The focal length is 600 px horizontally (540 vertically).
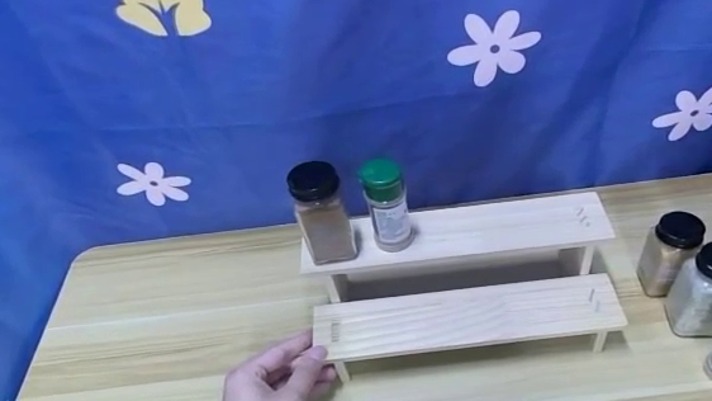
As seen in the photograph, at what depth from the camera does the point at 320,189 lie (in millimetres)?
502

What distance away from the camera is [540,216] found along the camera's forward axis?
0.569 m

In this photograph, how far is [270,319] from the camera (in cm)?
66.0

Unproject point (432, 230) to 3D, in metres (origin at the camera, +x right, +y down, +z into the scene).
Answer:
(0.075, 0.032, 0.582)

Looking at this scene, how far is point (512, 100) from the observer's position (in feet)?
2.017

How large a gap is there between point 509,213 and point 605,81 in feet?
0.639

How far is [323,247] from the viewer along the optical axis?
1.793 ft

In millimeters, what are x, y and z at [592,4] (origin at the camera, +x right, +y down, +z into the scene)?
(216, -198, 531)

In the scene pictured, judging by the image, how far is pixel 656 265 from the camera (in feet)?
1.901

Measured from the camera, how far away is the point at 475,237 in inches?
22.37

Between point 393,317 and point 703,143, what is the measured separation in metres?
0.451

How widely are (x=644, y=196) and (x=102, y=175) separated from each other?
634mm

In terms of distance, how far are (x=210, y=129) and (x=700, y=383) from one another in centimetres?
54.8

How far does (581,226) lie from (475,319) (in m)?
0.142

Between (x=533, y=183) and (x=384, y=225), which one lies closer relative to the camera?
(x=384, y=225)

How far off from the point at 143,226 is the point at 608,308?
21.53 inches

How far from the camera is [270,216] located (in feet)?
2.379

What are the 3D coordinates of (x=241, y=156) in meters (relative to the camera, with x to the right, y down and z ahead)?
(-0.120, -0.051, 0.650)

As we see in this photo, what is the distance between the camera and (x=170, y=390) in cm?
61.2
